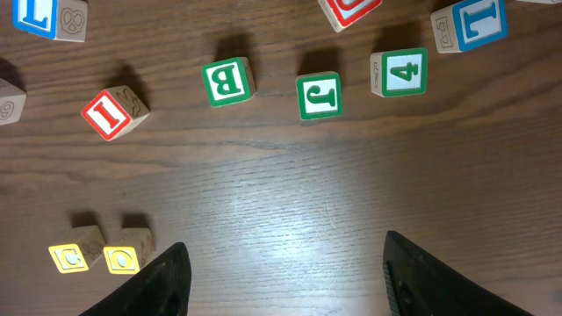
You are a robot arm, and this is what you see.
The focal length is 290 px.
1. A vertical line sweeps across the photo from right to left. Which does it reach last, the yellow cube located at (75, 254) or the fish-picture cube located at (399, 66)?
the yellow cube
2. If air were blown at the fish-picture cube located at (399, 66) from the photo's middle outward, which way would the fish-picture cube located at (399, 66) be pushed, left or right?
right
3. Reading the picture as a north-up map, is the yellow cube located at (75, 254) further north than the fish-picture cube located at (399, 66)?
no
